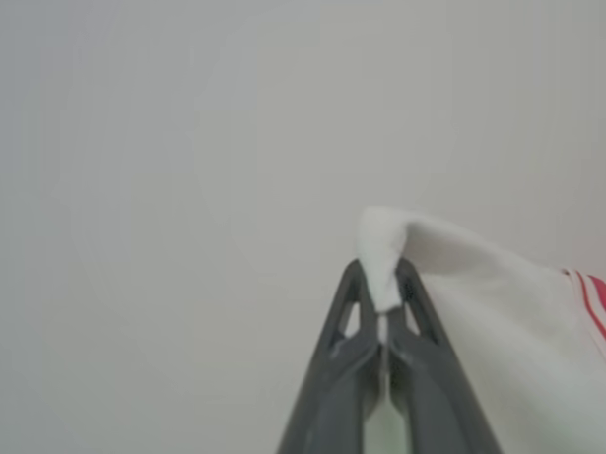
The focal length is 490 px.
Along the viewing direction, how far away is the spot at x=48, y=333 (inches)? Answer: 12.0 inches
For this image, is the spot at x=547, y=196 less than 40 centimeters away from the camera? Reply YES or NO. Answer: YES
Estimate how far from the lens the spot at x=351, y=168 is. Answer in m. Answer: 0.293 meters
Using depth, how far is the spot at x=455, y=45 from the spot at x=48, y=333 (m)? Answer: 0.296 meters
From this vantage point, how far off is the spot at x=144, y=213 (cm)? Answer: 30.2 centimeters
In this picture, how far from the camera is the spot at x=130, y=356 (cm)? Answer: 30.3 centimeters
